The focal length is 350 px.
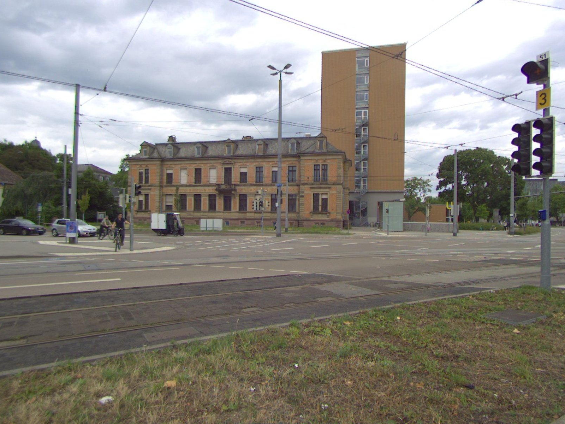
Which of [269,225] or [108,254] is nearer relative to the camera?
[108,254]

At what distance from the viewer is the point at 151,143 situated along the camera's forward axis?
59.0 m

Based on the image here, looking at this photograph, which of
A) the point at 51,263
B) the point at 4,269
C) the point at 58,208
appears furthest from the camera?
the point at 58,208

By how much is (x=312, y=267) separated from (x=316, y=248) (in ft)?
21.9

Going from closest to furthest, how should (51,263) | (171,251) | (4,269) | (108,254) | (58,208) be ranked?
1. (4,269)
2. (51,263)
3. (108,254)
4. (171,251)
5. (58,208)

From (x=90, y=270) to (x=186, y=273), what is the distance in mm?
2750

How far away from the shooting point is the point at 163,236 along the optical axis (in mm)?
26375

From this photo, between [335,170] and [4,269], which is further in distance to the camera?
[335,170]

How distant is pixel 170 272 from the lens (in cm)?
906

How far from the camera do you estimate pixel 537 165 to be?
7.29 meters

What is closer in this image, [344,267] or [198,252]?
[344,267]

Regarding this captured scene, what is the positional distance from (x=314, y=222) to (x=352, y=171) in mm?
30095

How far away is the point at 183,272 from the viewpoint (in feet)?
30.2

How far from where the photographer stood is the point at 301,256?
1366cm

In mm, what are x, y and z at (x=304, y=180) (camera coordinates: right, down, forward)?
(3261, -4550, 51717)

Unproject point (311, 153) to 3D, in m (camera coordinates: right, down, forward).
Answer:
(4.32, -8.28, 51.56)

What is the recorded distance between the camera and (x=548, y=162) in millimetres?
7006

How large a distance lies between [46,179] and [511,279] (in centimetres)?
6788

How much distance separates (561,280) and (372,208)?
69174 millimetres

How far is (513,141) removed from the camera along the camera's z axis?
7.61 meters

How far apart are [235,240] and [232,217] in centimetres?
3266

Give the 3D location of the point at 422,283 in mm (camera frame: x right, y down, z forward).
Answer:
(3266, 1610, 8268)

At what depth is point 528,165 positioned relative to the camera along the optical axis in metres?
7.31
